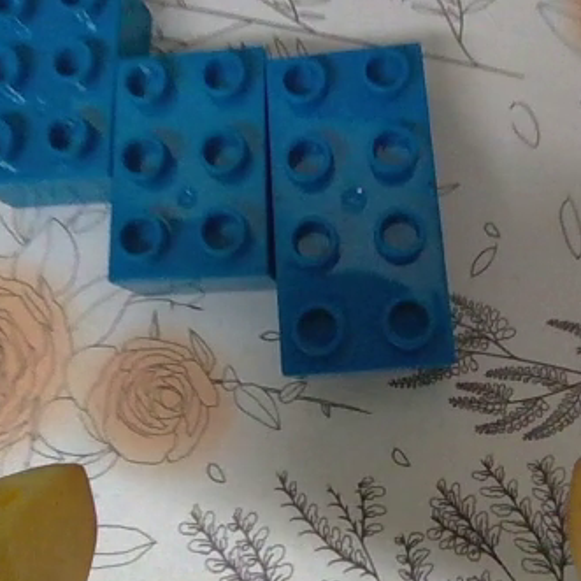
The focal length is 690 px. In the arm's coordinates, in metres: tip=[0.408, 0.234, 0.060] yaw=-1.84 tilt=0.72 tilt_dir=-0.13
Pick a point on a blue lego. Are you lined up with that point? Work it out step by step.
Blue lego: at (190, 218)
Going straight down, the gripper lands at: (357, 474)
Gap right in the image ≈ -0.029 m
Gap up in the image ≈ 0.049 m
Image right, in the arm's axes = (cos(yaw), sin(yaw)) = (cos(-1.84), sin(-1.84)) = (-0.266, -0.964)
Image up, in the arm's axes = (-sin(yaw), cos(yaw)) = (0.964, -0.266)
Move = gap right × image right + gap up × image up = -0.029 × (-0.266, -0.964) + 0.049 × (0.964, -0.266) = (0.055, 0.015) m
Target = tip + move = (0.408, 0.234) + (0.055, 0.015) = (0.463, 0.249) m
Length of the move = √(0.055² + 0.015²) = 0.057 m
Lined up (within 0.02 m)? 0.057 ≥ 0.02, so no
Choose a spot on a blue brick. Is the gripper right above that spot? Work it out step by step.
Blue brick: at (355, 200)
Going straight down, the gripper lands at: (357, 474)
Gap right in the image ≈ 0.003 m
Gap up in the image ≈ 0.051 m
Image right, in the arm's axes = (cos(yaw), sin(yaw)) = (cos(-1.84), sin(-1.84)) = (-0.266, -0.964)
Image up, in the arm's axes = (-sin(yaw), cos(yaw)) = (0.964, -0.266)
Move = gap right × image right + gap up × image up = 0.003 × (-0.266, -0.964) + 0.051 × (0.964, -0.266) = (0.048, -0.016) m
Target = tip + move = (0.408, 0.234) + (0.048, -0.016) = (0.456, 0.218) m
Length of the move = √(0.048² + (-0.016)²) = 0.051 m
Lined up (within 0.02 m)? 0.051 ≥ 0.02, so no
